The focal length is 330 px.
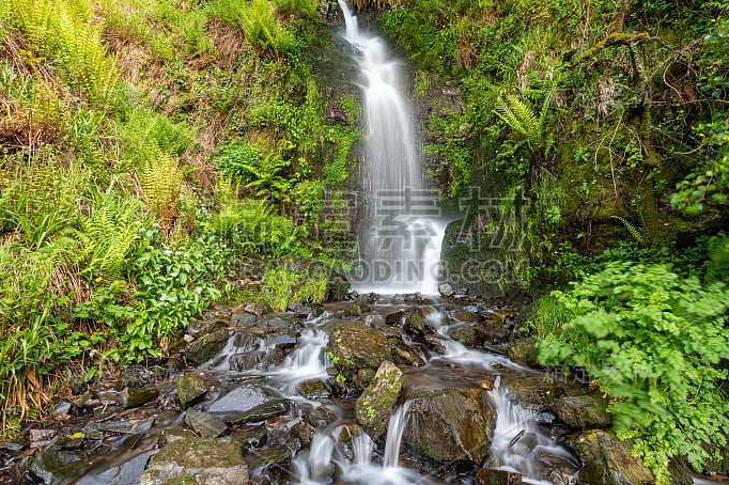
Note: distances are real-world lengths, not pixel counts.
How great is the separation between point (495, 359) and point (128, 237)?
182 inches

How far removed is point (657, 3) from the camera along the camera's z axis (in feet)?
12.7

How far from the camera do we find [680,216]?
11.0ft

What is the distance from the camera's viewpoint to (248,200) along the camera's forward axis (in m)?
6.15

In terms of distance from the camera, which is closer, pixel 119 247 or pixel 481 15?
pixel 119 247

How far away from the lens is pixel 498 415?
128 inches

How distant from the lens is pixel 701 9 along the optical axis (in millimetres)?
3500

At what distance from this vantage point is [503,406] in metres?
3.30

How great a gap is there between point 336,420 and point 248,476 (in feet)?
3.01

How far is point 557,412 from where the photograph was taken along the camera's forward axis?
123 inches

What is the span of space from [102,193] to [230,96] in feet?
12.7

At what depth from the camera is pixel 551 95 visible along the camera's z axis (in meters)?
4.60

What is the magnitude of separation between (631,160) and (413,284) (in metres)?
4.06

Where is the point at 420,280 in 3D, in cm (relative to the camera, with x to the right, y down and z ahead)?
(114, 78, 680)

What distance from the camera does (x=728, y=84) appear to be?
9.77ft

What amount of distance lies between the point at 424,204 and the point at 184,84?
584 centimetres

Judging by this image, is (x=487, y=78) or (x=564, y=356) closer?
(x=564, y=356)

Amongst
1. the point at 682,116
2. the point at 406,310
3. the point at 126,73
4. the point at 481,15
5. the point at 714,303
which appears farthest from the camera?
the point at 481,15

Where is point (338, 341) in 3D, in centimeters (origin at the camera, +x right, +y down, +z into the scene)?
(-32, 117, 393)

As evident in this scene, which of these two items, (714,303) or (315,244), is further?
(315,244)

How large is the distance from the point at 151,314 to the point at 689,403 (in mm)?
5220

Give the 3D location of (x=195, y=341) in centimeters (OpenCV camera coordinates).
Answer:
(-206, 119, 397)

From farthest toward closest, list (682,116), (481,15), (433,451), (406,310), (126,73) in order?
(481,15) → (126,73) → (406,310) → (682,116) → (433,451)
